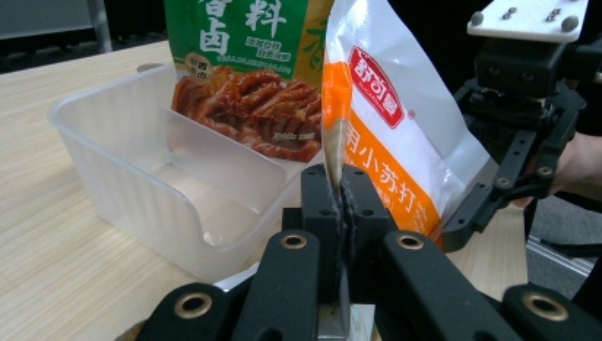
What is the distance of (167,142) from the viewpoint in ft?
0.97

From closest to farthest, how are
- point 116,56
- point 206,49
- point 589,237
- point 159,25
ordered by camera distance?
point 206,49, point 116,56, point 589,237, point 159,25

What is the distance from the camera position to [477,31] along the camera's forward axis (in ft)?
0.66

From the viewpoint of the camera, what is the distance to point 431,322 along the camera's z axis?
5.0 centimetres

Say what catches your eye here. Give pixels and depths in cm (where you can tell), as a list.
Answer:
- orange-and-white snack bag [404,135]: 15.9 cm
- clear plastic container [104,142]

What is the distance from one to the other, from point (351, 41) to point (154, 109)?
209 millimetres

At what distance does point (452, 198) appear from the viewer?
18.3 centimetres

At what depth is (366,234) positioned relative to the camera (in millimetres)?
80

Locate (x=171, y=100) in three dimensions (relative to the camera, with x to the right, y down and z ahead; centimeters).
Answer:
(-11.7, -6.3, 28.7)

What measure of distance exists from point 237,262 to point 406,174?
0.424ft

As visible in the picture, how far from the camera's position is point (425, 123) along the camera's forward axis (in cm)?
16.7

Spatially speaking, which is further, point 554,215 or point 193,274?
point 554,215

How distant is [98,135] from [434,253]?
0.25m

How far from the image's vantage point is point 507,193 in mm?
178

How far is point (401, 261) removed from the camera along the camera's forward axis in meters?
0.07

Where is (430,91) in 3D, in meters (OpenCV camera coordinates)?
(0.068, -0.042, 0.166)

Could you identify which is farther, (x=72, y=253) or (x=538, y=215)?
(x=538, y=215)

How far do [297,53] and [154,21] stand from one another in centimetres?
220.7
